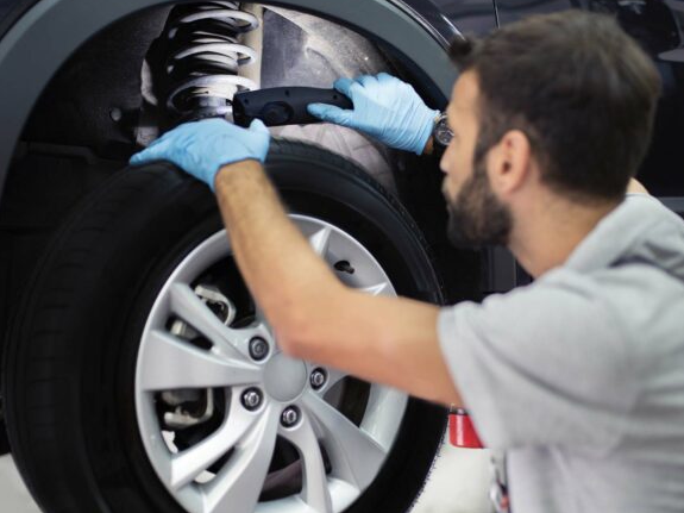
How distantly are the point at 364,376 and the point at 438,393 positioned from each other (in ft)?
0.32

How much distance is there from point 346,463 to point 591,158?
0.79m

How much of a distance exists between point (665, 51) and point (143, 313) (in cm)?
127

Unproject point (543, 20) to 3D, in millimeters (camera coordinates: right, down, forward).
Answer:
(237, -278, 1045)

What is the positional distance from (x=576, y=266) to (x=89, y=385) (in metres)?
0.78

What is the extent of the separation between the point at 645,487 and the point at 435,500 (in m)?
1.46

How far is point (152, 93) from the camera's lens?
1.82 metres

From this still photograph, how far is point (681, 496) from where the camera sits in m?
0.97

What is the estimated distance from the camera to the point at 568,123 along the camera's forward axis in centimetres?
100

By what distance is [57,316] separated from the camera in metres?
1.36

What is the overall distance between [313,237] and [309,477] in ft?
1.37

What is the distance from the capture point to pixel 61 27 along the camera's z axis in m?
1.43

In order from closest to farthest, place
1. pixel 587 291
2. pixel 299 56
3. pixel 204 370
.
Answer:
1. pixel 587 291
2. pixel 204 370
3. pixel 299 56

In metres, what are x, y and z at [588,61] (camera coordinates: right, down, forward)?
(0.28, -0.22, 0.99)

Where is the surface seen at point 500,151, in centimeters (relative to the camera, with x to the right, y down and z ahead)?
(19, -12, 106)

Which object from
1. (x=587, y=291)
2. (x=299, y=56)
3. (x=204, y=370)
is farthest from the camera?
(x=299, y=56)

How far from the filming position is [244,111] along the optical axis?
5.50 feet

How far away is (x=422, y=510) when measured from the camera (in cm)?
231

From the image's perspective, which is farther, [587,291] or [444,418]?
[444,418]

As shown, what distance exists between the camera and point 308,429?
153 centimetres

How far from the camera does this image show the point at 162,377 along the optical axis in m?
1.42

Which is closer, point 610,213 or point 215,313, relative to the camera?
point 610,213

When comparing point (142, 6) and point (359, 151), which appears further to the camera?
point (359, 151)
